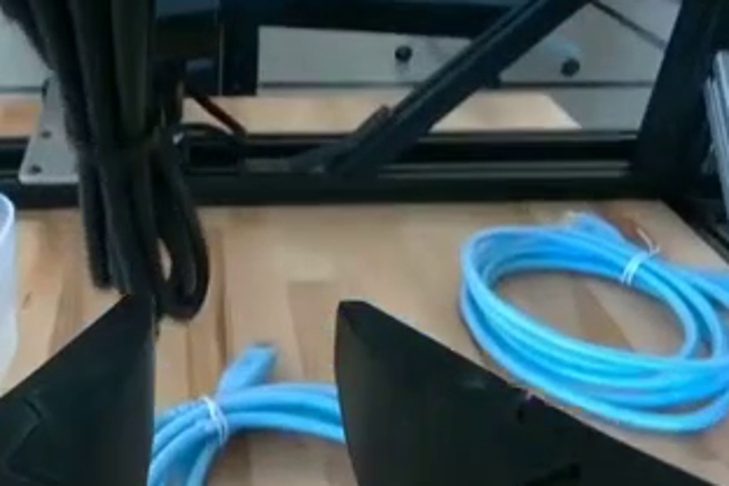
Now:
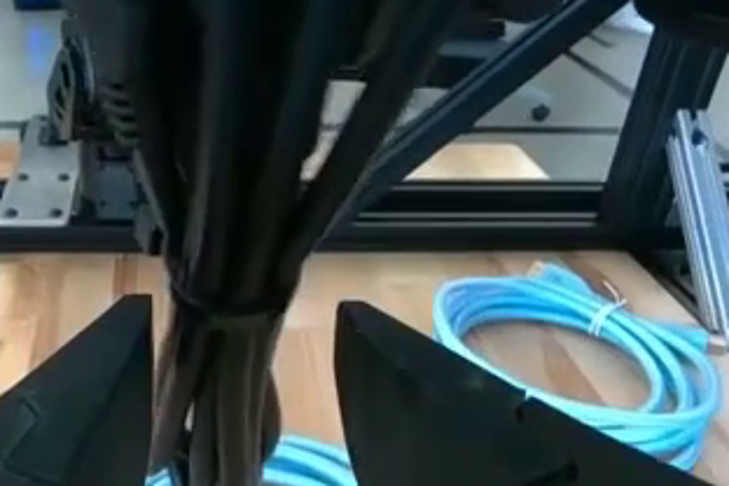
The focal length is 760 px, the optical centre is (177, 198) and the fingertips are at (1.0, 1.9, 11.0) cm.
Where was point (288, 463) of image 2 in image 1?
[313, 410]
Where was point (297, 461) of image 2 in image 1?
[322, 408]
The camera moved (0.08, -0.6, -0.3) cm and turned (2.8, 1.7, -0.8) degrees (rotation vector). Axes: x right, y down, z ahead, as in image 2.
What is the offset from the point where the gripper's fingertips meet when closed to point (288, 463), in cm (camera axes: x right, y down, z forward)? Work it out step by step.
Same point in image 1: (313, 410)
Lens distortion: small, but there's too little parallax to triangulate reliably
Depth ≈ 34.0 cm
Right of the camera = (x - centre x) * depth / focal length = (288 - 177) * 34.0 / 760 = 5.0 cm
Down from the camera = (y - centre y) * depth / focal length = (463 - 198) * 34.0 / 760 = 11.9 cm
From the fingertips = (right, down, depth) - fingertips = (5.0, 11.9, 34.0) - (1.0, 1.9, 11.0) = (4.0, 10.0, 23.0) cm
Between the fingers? no
